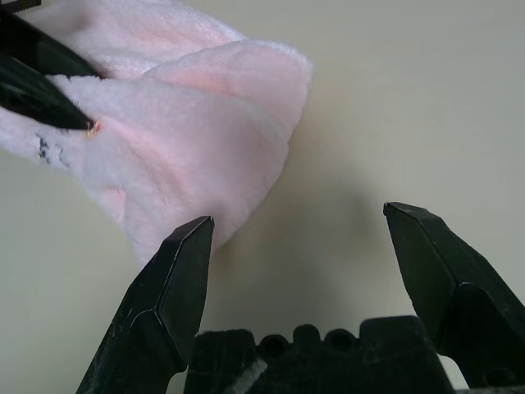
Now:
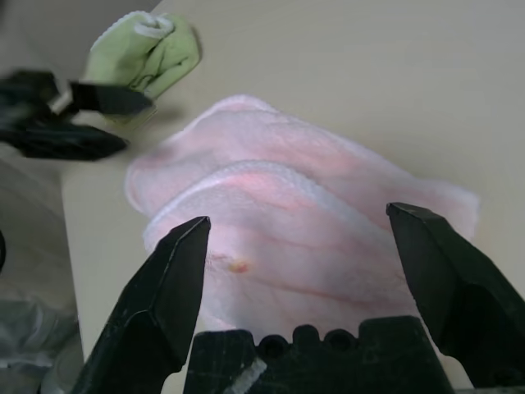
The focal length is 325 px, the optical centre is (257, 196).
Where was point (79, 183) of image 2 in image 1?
out of view
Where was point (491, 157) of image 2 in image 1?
[355, 42]
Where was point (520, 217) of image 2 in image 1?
[369, 89]
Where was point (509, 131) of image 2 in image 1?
[371, 22]
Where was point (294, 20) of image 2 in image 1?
out of view
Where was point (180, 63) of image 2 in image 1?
out of view
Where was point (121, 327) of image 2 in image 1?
on the gripper
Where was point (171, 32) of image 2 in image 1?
out of view
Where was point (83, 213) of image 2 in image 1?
out of view
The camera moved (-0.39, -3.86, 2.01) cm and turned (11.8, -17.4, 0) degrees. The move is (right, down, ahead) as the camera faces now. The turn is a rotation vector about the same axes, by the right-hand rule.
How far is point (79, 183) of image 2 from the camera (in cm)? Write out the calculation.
In image 1: out of view, so can't triangulate
Depth by eye: about 35.2 cm
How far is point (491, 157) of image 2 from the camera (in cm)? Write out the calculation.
In image 1: (355, 42)
Lens distortion: small
With the camera's turn undone = (355, 42) rotated by (-11.8, 17.4, 0) degrees = (464, 102)
Parallax in y = 102 - 157 = -55 px
Pixels from centre = 102 - 196 = -94 px
Depth = (focal length * move down - pixels from centre * move ahead) / parallax = (325 * (-3.86) - (-94) * 2.01) / (-55) = (-1254.5 - (-188.94)) / (-55) = -1065.56 / (-55) = 19.4 cm
